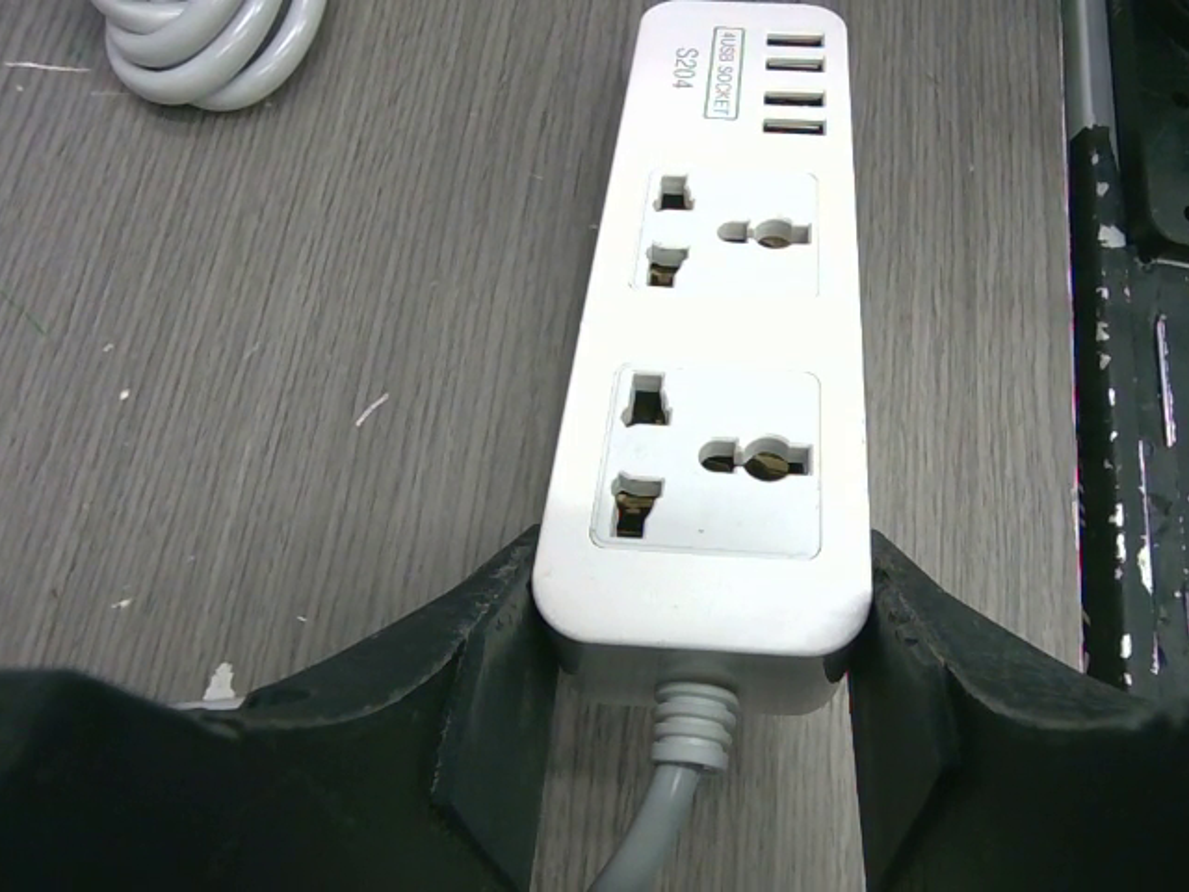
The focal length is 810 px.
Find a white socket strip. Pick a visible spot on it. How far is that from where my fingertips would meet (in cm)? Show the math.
Where the fingertips would meet: at (697, 548), depth: about 14.9 cm
White socket strip: at (703, 552), depth: about 11.3 cm
Ahead = object depth - fingertip depth = 11.3 - 14.9 = -3.6 cm
Right of the fingertips: about 0.1 cm
Down from the fingertips: about -0.4 cm
Straight-line distance = sqrt(ahead^2 + right^2 + down^2) = sqrt((-3.6)^2 + 0.1^2 + (-0.4)^2) = 3.6 cm
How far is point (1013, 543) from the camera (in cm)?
20.0
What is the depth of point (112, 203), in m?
0.181
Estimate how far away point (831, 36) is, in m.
0.179
